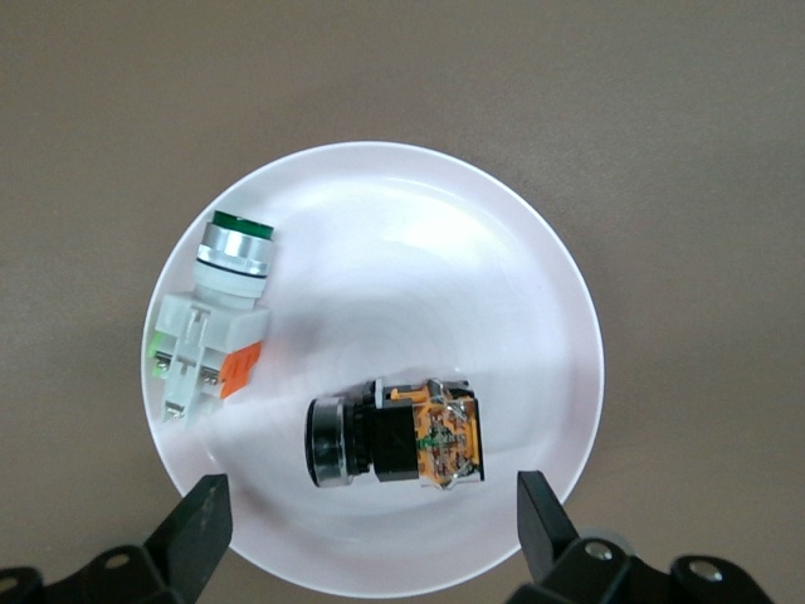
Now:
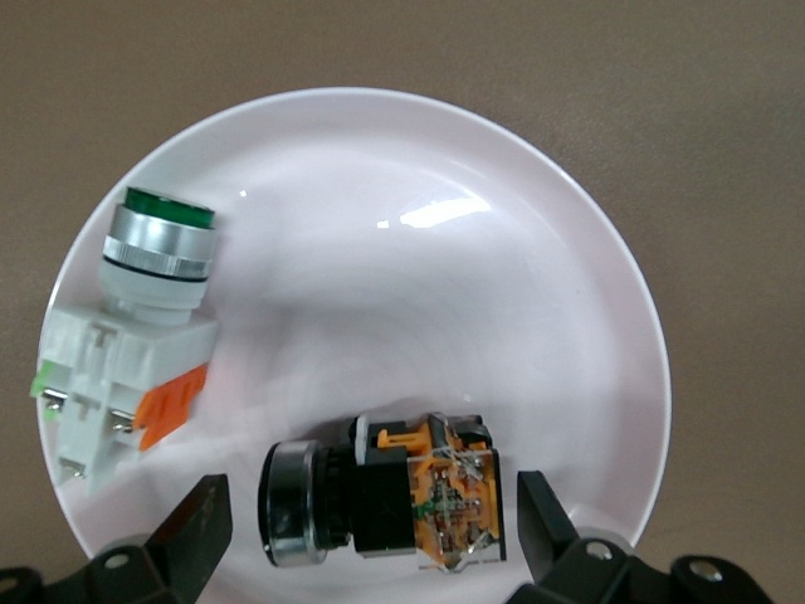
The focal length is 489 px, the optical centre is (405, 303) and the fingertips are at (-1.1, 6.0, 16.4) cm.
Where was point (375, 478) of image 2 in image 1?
[389, 417]
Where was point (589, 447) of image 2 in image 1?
[547, 407]
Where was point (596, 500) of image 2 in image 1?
[551, 448]
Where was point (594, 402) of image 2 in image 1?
[550, 372]
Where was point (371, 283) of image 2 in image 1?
[386, 281]
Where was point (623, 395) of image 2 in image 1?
[571, 367]
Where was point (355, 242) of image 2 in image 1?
[374, 251]
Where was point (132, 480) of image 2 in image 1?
[204, 431]
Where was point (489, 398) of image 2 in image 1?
[474, 368]
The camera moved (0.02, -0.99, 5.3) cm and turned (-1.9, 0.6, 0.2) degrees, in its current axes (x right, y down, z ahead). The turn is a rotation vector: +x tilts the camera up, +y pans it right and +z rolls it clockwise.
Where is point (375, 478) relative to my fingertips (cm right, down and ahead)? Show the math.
Match in image 1: (389, 417)
Lens distortion: small
Without the rotation = (389, 417) rotated by (1.9, -0.6, -0.2) degrees = (384, 400)
Parallax in y = 400 - 478 = -78 px
Pixels from centre = 400 - 303 = 97 px
Depth = (focal length * move down - pixels from centre * move ahead) / parallax = (489 * (-0.99) - 97 * 5.3) / (-78) = (-484.11 - 514.1) / (-78) = -998.21 / (-78) = 12.8 cm
Right of the camera = (x - centre x) * depth / focal length = (375 - 405) * 12.8 / 489 = -0.8 cm
Down from the camera = (y - centre y) * depth / focal length = (478 - 303) * 12.8 / 489 = 4.6 cm
From the fingertips = (right, down, depth) - fingertips = (-0.8, 4.6, 12.8) - (-1.1, 6.0, 16.4) = (0.3, -1.4, -3.6) cm
Between the fingers? maybe
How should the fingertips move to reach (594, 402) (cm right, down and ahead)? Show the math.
Match in image 1: (550, 372)
Lens distortion: small
Without the rotation = (550, 372) rotated by (1.9, -0.6, -0.2) degrees = (544, 355)
Parallax in x = 544 - 594 = -50 px
Pixels from centre = 544 - 405 = 139 px
Depth = (focal length * move right - pixels from centre * move ahead) / parallax = (489 * 0.02 - 139 * 5.3) / (-50) = (9.78 - 736.7) / (-50) = -726.92 / (-50) = 14.5 cm
Right of the camera = (x - centre x) * depth / focal length = (594 - 405) * 14.5 / 489 = 5.6 cm
Down from the camera = (y - centre y) * depth / focal length = (402 - 303) * 14.5 / 489 = 2.9 cm
From the fingertips = (right, down, depth) - fingertips = (5.6, 2.9, 14.5) - (-1.1, 6.0, 16.4) = (6.7, -3.1, -1.9) cm
Between the fingers? no
